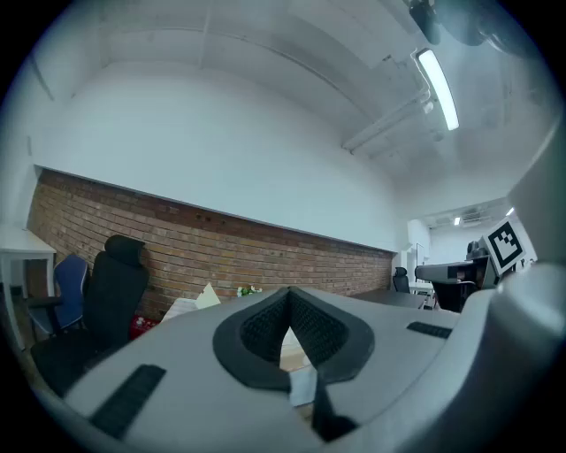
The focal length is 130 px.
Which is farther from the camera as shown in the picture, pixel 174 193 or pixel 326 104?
pixel 326 104

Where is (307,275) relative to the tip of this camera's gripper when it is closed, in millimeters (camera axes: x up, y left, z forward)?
(-451, -218, 1160)

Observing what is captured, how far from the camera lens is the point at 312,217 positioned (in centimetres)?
122.4

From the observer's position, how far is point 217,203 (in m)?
0.858

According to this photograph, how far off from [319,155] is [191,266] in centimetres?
165.6

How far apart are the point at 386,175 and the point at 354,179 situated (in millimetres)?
1484

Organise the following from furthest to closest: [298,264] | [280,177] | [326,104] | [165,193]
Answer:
1. [326,104]
2. [298,264]
3. [280,177]
4. [165,193]

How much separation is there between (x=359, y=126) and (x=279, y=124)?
1320 mm

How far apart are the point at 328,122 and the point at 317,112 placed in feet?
0.748

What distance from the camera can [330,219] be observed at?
4.369 ft

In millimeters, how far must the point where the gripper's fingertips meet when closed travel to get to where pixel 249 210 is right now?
903

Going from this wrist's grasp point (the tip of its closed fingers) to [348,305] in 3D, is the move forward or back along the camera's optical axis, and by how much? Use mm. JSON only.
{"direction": "back", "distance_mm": 38}

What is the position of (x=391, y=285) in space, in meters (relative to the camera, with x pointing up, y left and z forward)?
(-1.229, -2.163, 2.151)

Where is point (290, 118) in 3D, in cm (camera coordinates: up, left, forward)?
(123.8, -6.8, 130.6)

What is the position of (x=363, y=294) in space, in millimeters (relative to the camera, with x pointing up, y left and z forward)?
(-960, -1084, 1574)

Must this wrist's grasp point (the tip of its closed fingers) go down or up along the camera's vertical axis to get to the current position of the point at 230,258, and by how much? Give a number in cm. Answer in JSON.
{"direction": "down", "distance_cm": 20.9}

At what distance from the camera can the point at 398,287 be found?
1764 millimetres

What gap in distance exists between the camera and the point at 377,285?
74.41 inches

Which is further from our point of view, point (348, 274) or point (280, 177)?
point (348, 274)

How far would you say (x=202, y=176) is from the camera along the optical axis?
82.3 centimetres

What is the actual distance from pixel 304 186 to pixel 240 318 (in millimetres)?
1265

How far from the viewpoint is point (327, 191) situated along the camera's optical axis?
4.516ft

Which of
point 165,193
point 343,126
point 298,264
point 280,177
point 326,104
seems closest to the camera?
point 165,193

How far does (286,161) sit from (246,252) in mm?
887

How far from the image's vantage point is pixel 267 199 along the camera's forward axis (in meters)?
1.037

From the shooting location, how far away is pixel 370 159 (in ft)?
6.903

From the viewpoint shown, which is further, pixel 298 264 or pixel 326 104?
pixel 326 104
